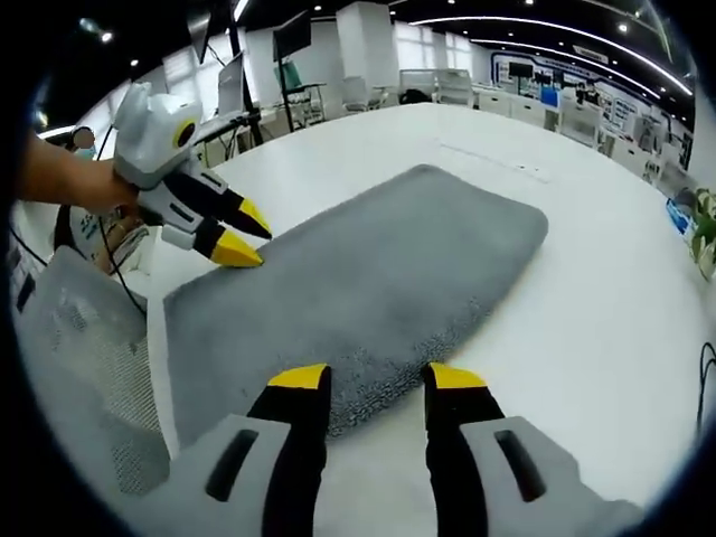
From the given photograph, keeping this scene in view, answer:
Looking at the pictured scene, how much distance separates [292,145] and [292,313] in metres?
0.57

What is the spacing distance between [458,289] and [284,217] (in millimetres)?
235

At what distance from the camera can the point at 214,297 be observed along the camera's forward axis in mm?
173

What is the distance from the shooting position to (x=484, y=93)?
1.97 meters

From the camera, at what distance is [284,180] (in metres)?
0.39

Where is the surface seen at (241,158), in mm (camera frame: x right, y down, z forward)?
(-391, -319, 598)

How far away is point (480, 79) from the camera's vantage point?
4353mm

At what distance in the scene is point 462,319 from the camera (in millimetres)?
141

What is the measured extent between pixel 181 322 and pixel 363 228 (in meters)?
0.19

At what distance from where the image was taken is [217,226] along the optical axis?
0.17 meters

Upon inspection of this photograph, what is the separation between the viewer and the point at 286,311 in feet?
0.52

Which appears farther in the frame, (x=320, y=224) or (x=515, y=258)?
(x=320, y=224)

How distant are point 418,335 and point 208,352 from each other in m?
0.15

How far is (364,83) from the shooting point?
2.78 metres

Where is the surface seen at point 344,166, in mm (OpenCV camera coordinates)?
(-44, -171, 396)

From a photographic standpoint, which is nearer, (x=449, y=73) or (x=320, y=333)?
(x=320, y=333)

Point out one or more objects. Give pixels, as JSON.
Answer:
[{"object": "grey mesh chair", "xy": [78, 369]}]

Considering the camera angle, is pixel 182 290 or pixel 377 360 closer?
pixel 377 360
